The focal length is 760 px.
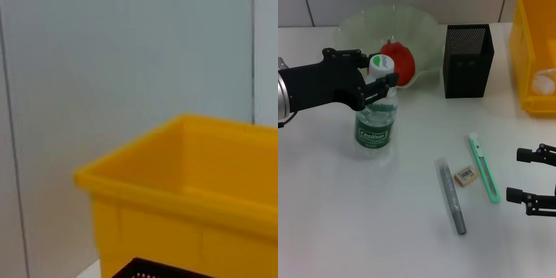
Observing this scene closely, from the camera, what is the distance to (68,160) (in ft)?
1.902

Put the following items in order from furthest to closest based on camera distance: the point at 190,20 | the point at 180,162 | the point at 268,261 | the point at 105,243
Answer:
the point at 190,20 > the point at 180,162 > the point at 105,243 > the point at 268,261

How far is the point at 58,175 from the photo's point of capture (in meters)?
0.572

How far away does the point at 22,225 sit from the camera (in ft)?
1.788

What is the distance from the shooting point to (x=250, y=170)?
22.65 inches

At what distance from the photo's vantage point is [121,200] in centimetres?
49.0

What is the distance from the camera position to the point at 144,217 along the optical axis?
0.484m

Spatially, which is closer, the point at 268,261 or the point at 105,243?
the point at 268,261

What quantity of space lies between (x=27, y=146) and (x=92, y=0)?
0.127 meters

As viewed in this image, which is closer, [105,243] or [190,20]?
[105,243]

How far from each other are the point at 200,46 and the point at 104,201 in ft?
0.934

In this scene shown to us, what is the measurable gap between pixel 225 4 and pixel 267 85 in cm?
12.6

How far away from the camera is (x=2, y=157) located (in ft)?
1.702

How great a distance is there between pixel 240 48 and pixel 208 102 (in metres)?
0.085

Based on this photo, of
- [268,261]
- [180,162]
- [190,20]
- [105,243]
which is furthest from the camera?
[190,20]

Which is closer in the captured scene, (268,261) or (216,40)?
(268,261)

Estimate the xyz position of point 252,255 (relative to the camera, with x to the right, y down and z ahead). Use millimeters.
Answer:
(66, 68, 446)

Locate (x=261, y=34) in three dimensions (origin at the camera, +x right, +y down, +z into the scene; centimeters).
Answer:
(13.4, -11.5, 83.8)

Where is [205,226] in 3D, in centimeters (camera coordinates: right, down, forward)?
(4.0, 5.2, 45.9)

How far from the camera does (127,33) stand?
62.6 centimetres

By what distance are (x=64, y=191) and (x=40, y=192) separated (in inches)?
1.09

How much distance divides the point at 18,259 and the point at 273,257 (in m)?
0.197

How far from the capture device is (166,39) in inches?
26.80
